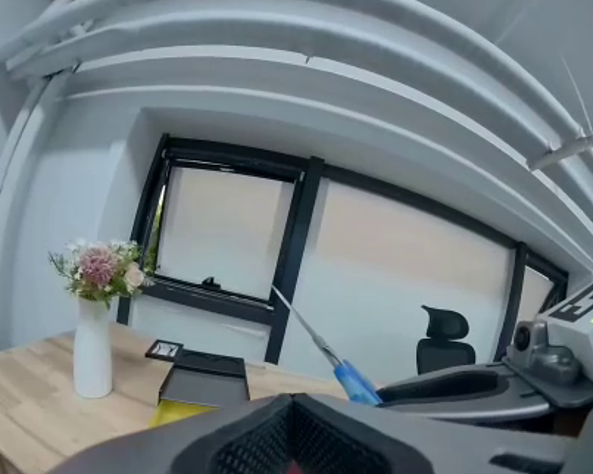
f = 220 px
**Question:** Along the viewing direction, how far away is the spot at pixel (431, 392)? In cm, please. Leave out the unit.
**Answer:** 12.1

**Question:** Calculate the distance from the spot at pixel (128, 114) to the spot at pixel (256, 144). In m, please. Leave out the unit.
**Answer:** 0.707

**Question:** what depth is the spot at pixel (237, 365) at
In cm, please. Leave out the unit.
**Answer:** 56.9

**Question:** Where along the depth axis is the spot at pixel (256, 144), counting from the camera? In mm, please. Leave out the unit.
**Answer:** 1250

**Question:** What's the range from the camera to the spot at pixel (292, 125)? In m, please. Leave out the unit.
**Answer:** 1.023

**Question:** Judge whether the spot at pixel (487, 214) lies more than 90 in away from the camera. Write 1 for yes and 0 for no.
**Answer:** 0

